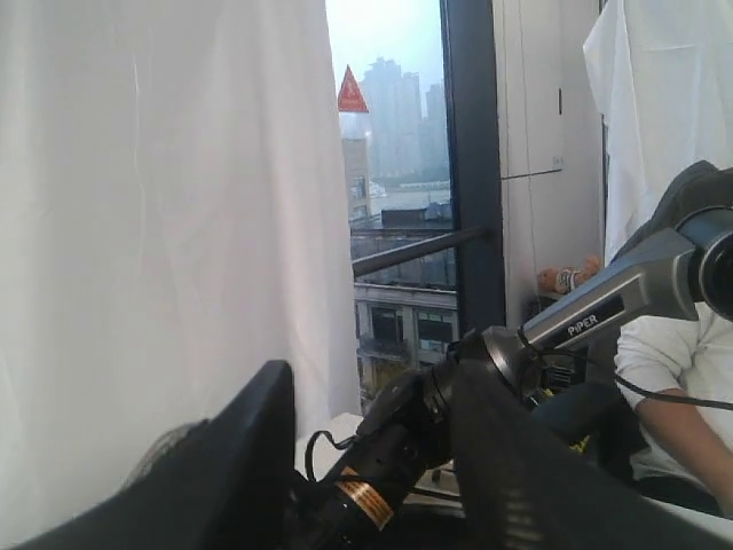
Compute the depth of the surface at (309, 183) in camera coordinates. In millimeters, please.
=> 1023
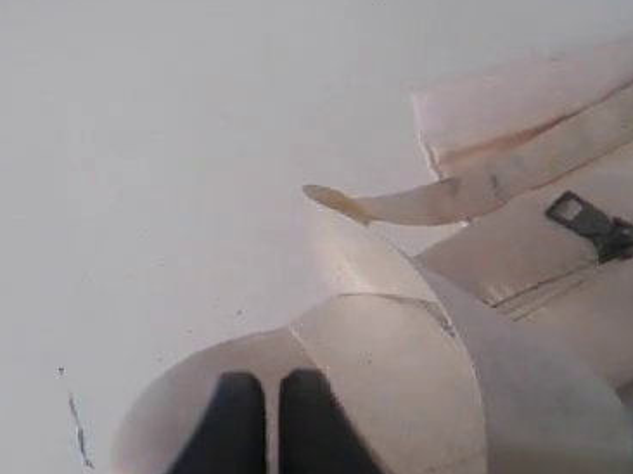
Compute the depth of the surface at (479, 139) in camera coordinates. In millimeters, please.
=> 336
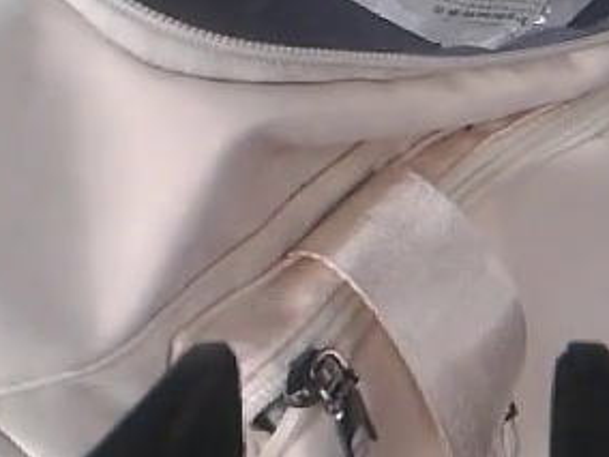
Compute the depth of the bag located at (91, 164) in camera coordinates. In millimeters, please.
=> 193
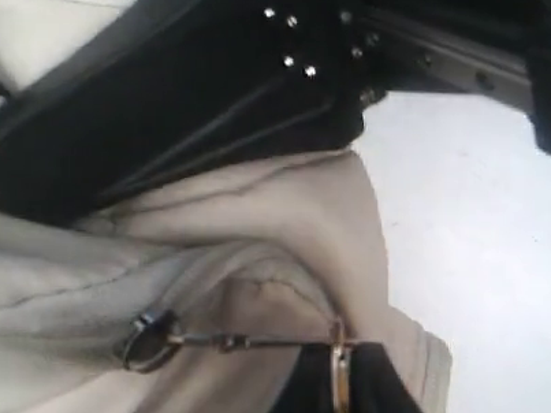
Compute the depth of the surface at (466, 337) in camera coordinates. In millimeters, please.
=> 375
